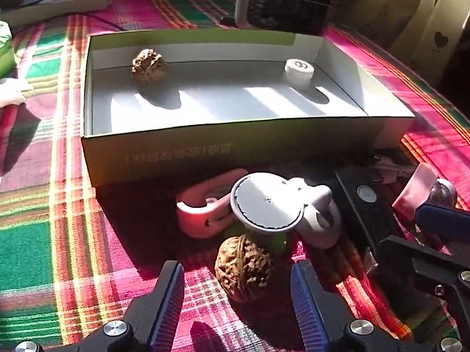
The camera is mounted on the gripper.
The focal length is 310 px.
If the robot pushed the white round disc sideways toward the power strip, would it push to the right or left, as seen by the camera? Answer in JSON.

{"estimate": "left"}

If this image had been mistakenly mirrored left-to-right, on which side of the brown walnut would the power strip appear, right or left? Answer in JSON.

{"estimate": "right"}

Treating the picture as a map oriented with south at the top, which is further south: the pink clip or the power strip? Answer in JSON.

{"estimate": "the power strip"}

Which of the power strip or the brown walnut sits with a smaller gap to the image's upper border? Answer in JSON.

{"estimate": "the power strip"}

